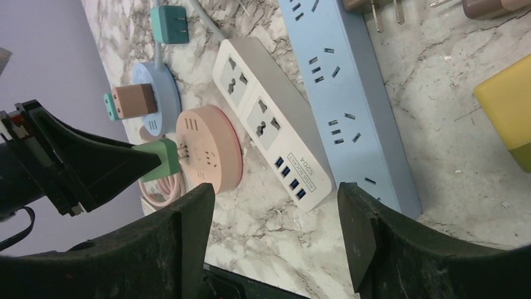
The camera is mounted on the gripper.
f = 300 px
**Question:** Is the round blue socket lost if only the right half of the frame is kept?
**Answer:** yes

**Question:** In a sideways sweep starting at the far right edge of the camera view, does the gripper line up with the green two-prong plug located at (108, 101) before or after its current spot?
**Answer:** after

**Question:** If the camera pans right, does the green two-prong plug leave the frame later or earlier than whatever is at the centre right now?
**Answer:** earlier

